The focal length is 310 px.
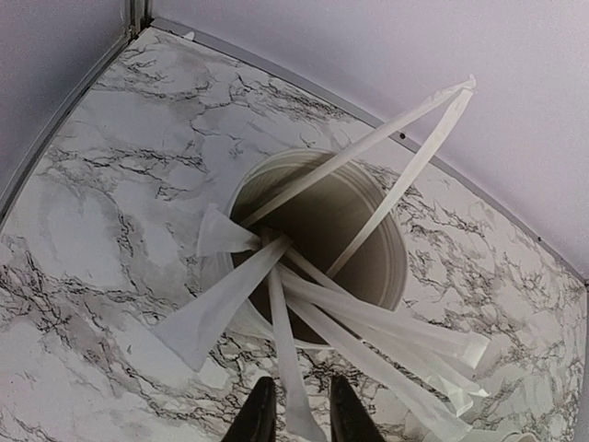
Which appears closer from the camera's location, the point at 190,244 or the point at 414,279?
the point at 190,244

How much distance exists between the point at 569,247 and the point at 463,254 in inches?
15.79

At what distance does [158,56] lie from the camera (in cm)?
31.8

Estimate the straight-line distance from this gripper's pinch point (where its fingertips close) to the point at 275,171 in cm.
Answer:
11.8

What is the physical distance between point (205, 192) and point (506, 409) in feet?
1.769

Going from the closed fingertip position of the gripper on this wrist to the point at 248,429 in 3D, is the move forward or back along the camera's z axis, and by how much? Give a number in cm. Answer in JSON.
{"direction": "back", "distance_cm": 3.0}

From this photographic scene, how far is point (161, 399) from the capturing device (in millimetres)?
226

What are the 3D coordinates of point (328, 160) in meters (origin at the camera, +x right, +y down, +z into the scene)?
(0.016, -0.038, 0.173)

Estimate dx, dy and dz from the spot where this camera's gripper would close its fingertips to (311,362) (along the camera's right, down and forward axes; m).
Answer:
(0.010, 0.079, 0.192)

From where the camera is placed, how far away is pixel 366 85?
0.389 meters

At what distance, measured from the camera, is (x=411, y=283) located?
0.355 meters

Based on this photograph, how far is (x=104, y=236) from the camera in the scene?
0.248m

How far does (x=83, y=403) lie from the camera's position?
0.647 ft

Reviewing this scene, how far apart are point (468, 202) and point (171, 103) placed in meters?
0.442

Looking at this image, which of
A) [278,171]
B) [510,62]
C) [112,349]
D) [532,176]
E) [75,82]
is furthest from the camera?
[532,176]

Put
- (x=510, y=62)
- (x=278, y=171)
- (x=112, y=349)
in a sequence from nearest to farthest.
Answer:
(x=278, y=171) → (x=112, y=349) → (x=510, y=62)

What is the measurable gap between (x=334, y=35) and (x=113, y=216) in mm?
323

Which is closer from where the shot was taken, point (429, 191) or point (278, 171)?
point (278, 171)

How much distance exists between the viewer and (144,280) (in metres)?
0.252

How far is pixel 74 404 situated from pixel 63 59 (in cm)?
37.1

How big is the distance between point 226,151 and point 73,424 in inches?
12.30

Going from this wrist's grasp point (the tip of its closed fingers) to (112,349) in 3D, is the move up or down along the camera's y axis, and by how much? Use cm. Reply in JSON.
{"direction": "down", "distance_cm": 5.4}

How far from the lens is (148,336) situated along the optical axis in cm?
23.9

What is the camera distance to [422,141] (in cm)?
43.9

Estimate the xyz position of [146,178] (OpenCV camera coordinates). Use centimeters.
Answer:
(-15.0, -4.8, 27.7)

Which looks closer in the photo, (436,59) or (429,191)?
(436,59)

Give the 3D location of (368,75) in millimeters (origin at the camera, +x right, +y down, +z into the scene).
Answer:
(90, -201, 372)
